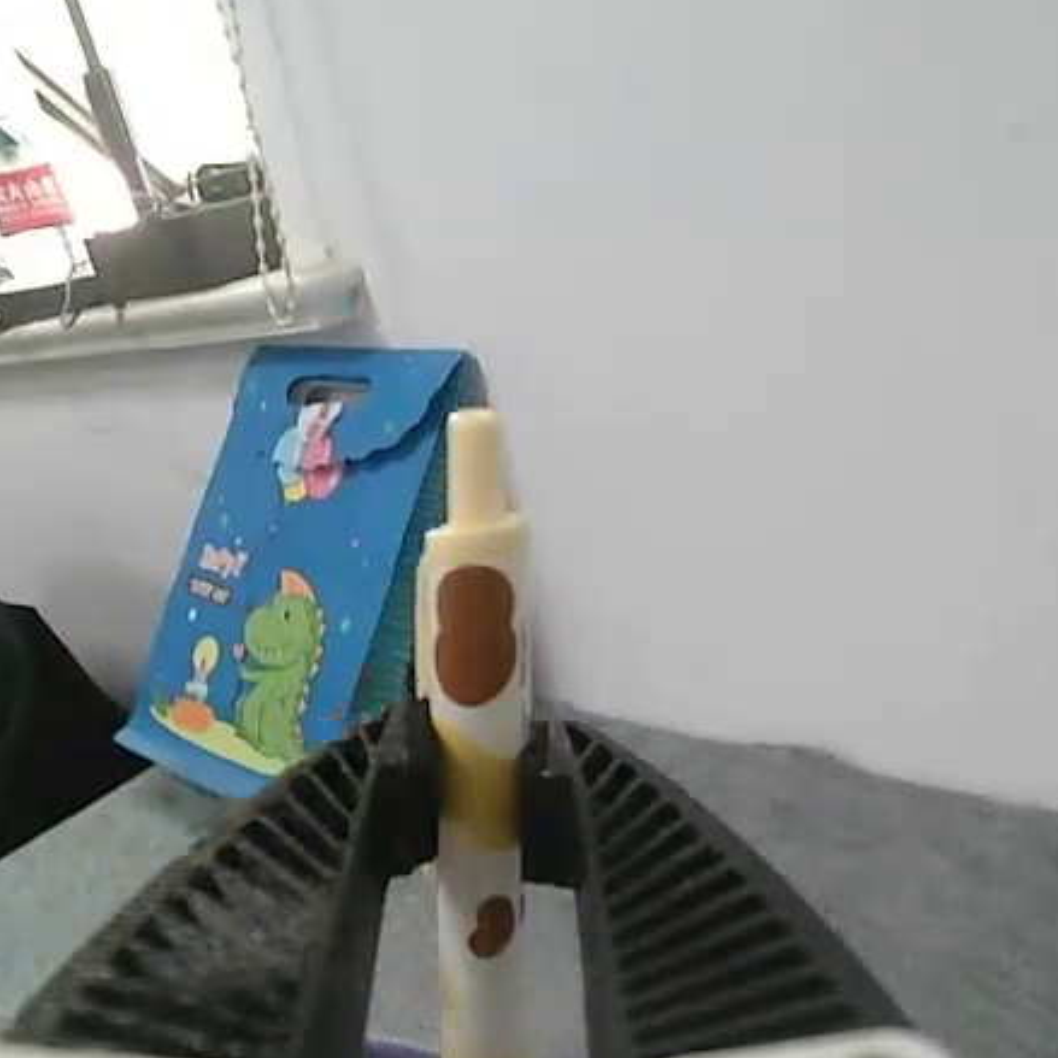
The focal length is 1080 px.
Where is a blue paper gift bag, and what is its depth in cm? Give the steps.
Pixel: (285, 625)
Opposite edges: (233, 795), (386, 350)
Apparent size = √((386 - 233)² + (795 - 350)²) = 471 px
True size ≈ 25.9 cm
Depth = focal length × true size / apparent size = 1080 × 25.9 / 471 = 59.4 cm
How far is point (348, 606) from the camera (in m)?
0.572
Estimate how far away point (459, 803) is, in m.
0.122
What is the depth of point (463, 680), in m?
0.117
